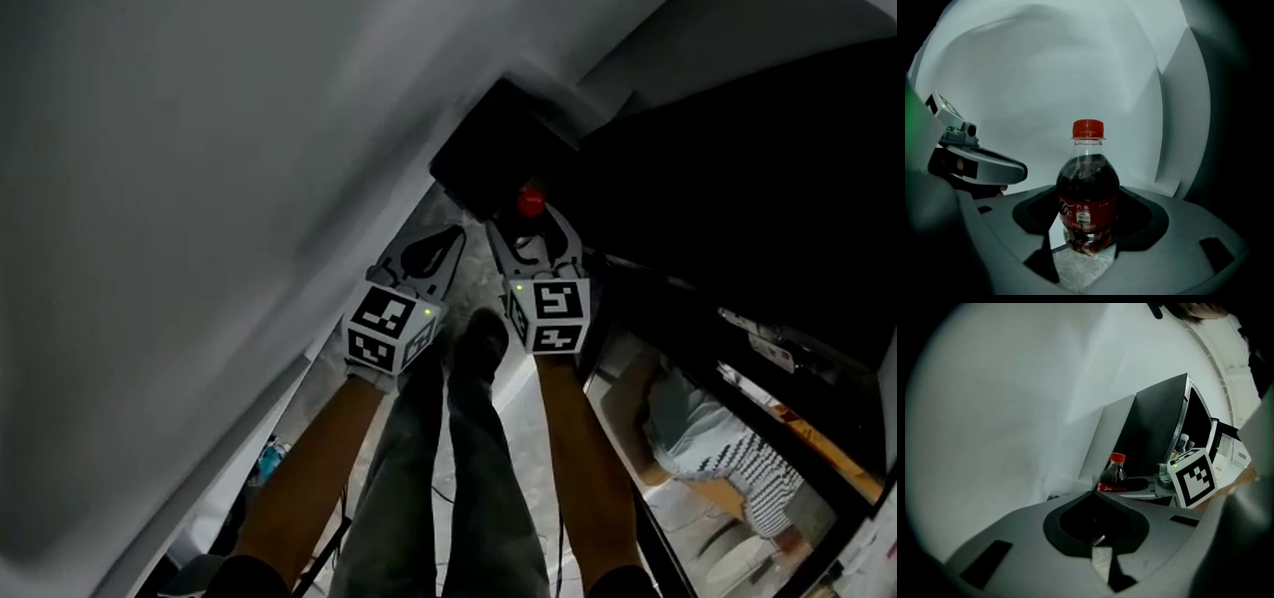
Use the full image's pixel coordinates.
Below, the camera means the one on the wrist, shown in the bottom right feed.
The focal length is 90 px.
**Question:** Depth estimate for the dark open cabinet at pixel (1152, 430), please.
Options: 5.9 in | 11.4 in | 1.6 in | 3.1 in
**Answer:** 11.4 in

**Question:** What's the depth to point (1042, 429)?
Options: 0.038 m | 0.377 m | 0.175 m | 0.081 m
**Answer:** 0.377 m

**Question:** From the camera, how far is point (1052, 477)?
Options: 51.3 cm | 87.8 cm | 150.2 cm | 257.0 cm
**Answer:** 51.3 cm

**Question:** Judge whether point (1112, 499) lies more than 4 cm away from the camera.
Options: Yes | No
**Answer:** Yes

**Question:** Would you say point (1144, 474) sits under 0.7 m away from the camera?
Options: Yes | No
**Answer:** Yes

